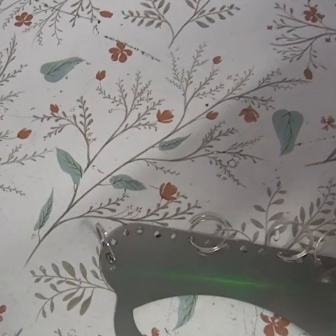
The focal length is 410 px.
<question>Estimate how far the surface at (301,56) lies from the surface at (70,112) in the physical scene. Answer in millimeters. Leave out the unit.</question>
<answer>168</answer>
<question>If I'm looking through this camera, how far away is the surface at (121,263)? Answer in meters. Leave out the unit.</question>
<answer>0.24</answer>
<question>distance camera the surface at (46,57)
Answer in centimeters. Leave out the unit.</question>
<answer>31</answer>
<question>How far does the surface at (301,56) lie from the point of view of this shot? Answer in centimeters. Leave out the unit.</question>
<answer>33</answer>
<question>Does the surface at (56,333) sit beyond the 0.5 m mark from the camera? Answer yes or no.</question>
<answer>No.</answer>
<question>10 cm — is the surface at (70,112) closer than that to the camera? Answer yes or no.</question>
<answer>No.</answer>
